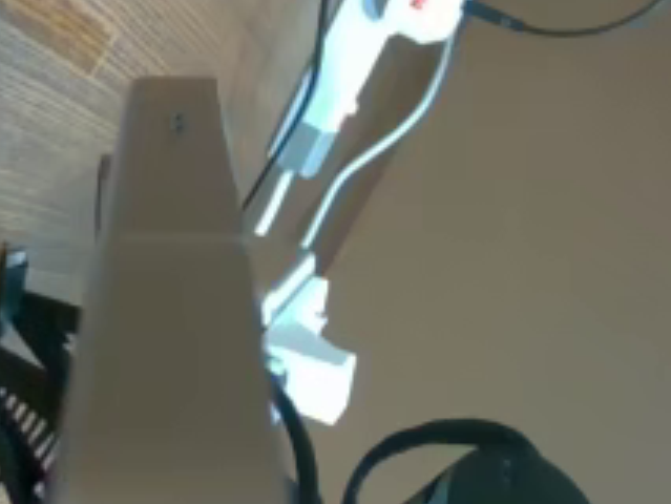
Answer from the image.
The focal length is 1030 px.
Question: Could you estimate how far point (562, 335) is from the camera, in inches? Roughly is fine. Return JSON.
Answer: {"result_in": 41}

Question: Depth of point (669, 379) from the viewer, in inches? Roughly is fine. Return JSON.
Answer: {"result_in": 40}

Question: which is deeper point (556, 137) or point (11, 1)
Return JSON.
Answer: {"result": "point (556, 137)"}

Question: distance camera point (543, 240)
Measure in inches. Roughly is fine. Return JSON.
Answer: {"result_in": 41}

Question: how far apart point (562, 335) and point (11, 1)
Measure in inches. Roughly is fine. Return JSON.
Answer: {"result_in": 33}

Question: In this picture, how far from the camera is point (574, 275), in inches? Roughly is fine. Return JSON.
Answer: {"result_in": 41}

